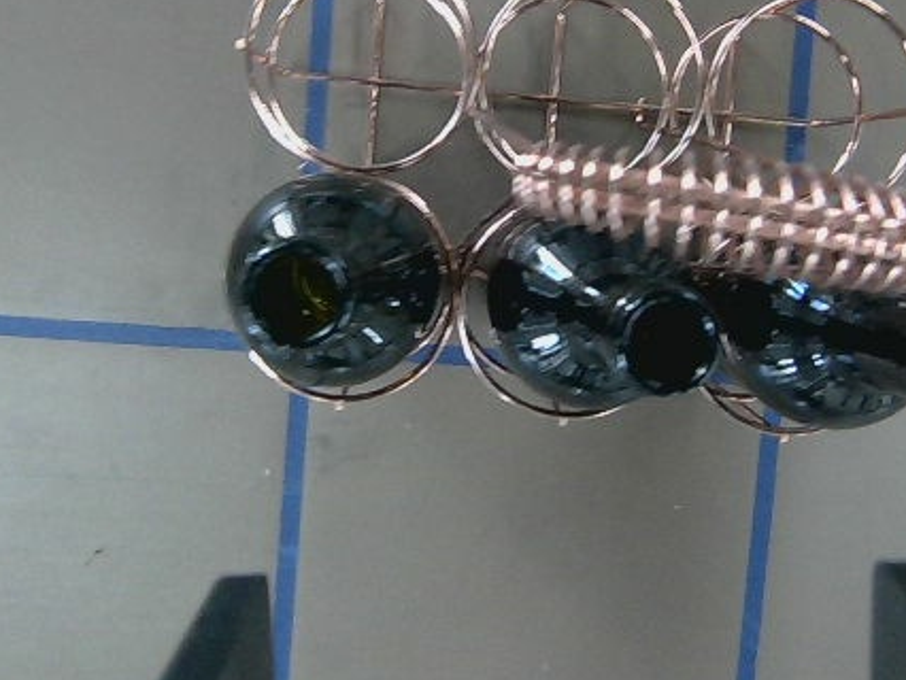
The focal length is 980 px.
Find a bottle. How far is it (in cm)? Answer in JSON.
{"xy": [339, 266], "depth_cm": 22.8}
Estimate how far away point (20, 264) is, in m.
0.471
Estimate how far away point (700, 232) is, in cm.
16.4
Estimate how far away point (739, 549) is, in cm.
50.2
